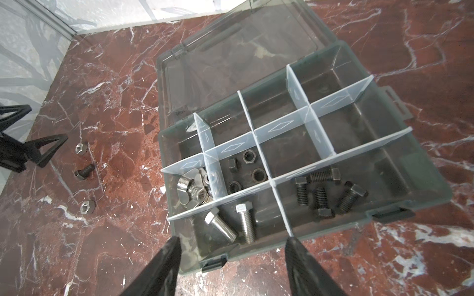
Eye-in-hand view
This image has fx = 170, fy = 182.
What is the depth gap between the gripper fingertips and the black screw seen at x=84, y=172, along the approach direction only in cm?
25.1
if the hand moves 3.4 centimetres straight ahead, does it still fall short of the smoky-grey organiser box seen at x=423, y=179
Yes
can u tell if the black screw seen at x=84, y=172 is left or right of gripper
left
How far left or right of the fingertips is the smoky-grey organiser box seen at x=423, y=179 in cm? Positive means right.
20.2
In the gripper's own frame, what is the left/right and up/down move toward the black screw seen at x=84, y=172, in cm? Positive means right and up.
[-32.0, -12.2]
